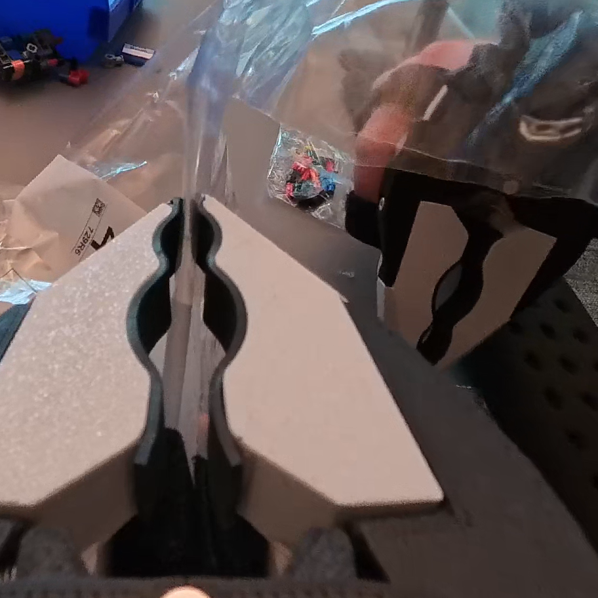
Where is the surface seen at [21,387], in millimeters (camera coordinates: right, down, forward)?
(-41, 13, 73)

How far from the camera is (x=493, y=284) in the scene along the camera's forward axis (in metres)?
0.255

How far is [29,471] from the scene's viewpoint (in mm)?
63

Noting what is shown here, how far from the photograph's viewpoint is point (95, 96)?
0.357 metres

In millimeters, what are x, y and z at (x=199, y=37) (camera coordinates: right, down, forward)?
(-94, -242, 457)

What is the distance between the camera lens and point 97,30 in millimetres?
349

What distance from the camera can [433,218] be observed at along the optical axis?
9.36 inches

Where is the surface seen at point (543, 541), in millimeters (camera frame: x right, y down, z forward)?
(26, 27, 69)

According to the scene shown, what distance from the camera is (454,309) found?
10.48 inches

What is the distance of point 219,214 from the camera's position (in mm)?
119

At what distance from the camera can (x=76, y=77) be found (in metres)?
0.353

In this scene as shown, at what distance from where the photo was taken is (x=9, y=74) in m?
0.314
